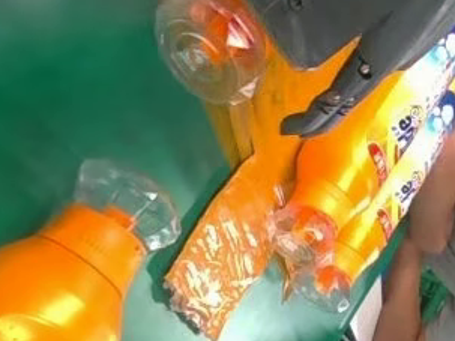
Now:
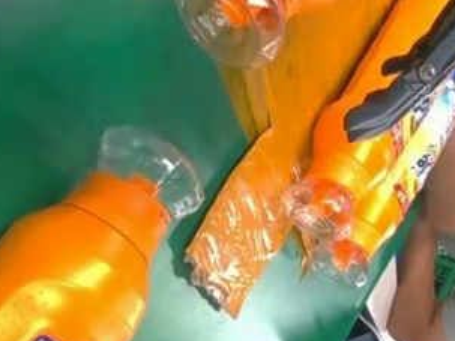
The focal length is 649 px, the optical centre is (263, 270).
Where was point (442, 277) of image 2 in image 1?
[427, 295]
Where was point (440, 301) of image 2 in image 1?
[425, 321]
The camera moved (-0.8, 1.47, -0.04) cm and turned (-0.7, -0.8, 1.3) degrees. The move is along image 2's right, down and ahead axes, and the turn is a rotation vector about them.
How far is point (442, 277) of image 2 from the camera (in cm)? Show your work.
Match in image 1: (427, 295)
Lens distortion: small
Corrected for the turn = (427, 295) rotated by (0.7, 0.8, -1.3) degrees = (437, 283)
Disparity in y = 283 - 277 = 6 px, too small to triangulate
Depth by eye ≈ 105.0 cm
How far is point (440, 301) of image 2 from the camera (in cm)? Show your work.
Match in image 1: (425, 321)
Lens distortion: small
Corrected for the turn = (425, 321) rotated by (0.7, 0.8, -1.3) degrees = (436, 309)
Disparity in y = 309 - 301 = 8 px, too small to triangulate
Depth by eye ≈ 104.9 cm
